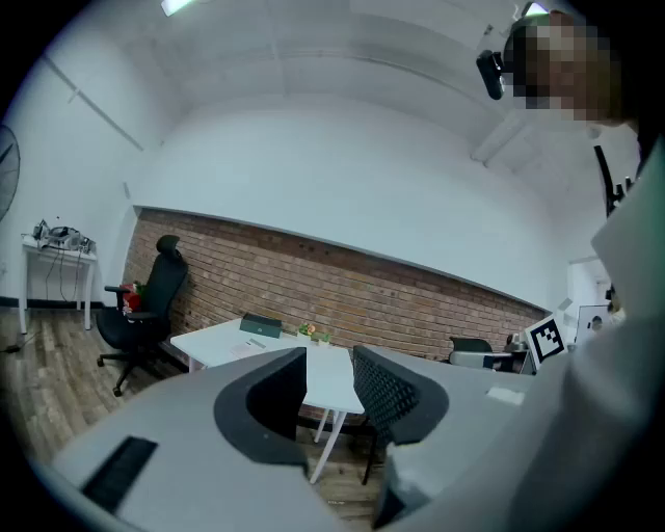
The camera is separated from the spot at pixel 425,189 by 101.5 centimetres.
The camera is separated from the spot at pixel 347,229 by 101.1 centimetres.
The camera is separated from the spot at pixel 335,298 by 108.9 centimetres.
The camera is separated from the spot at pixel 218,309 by 106.3 centimetres.
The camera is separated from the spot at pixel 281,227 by 101.4 centimetres.
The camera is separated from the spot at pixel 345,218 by 101.9 centimetres.
